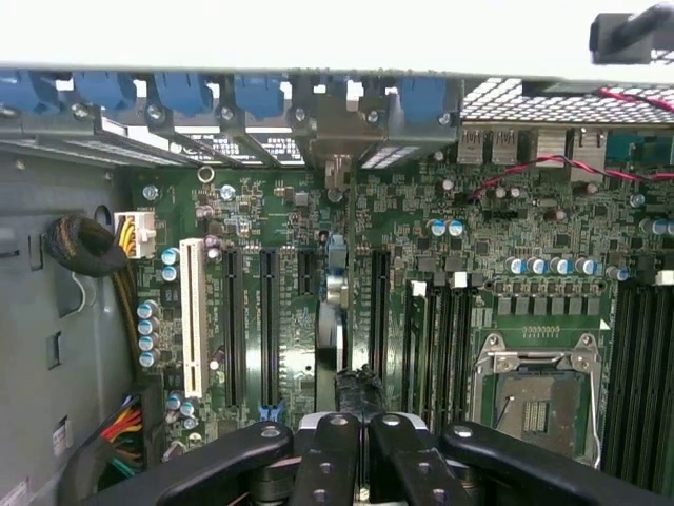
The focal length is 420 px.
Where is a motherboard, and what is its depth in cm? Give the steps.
Location: (478, 303)
Opposite edges: (138, 288), (619, 310)
Apparent size = √((619 − 138)² + (310 − 288)²) = 482 px
Real size ≈ 27.6 cm
Distance = focal length × real size ÷ apparent size = 420 × 27.6 ÷ 482 = 24.0 cm
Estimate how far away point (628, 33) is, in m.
0.08
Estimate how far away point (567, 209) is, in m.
0.23
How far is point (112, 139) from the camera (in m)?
0.13
